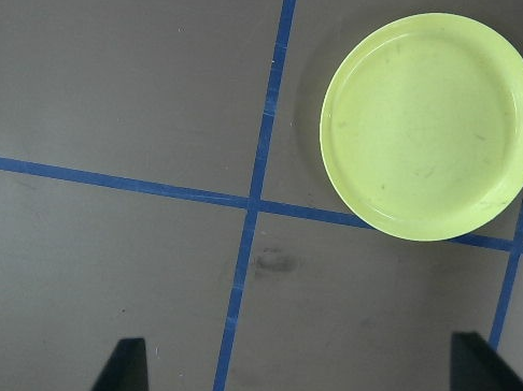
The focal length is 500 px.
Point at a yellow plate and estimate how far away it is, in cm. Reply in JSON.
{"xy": [430, 128], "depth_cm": 41.9}
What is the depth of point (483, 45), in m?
0.40
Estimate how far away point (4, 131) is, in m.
0.40
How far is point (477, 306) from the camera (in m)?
0.44
